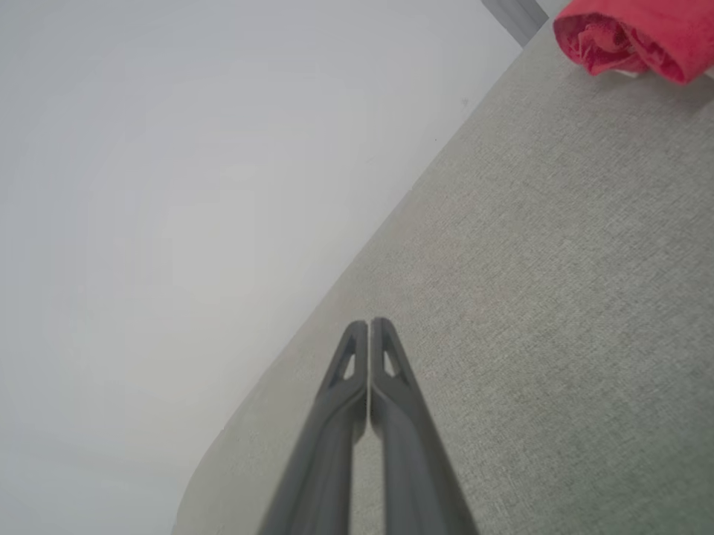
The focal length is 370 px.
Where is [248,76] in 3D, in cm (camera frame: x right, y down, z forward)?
(-14.5, -25.7, 48.9)

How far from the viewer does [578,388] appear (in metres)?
0.155

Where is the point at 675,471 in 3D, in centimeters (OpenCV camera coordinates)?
(10.8, 6.9, 11.8)

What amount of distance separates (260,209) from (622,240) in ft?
1.579

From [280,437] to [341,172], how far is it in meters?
0.381

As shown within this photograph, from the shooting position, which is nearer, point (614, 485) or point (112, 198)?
point (614, 485)

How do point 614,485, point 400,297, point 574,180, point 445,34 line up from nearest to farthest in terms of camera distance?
point 614,485
point 574,180
point 400,297
point 445,34

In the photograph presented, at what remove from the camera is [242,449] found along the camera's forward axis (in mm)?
430

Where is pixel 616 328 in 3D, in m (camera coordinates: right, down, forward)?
(0.111, 0.026, 0.152)

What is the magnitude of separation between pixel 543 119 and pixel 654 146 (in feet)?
0.323

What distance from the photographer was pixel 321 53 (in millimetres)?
499

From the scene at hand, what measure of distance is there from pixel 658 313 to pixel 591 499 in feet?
0.253

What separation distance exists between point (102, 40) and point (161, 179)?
173 mm

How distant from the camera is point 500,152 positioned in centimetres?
28.7

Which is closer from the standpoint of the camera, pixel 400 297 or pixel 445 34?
pixel 400 297

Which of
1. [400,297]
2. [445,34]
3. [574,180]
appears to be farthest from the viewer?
[445,34]

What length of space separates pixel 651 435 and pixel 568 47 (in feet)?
0.738

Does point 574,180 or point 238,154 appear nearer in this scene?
point 574,180

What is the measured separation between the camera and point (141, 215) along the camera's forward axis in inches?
20.85

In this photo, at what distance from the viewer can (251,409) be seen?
479 millimetres

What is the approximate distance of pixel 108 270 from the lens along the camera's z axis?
558 millimetres

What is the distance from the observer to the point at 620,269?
162 millimetres

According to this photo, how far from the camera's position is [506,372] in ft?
0.607
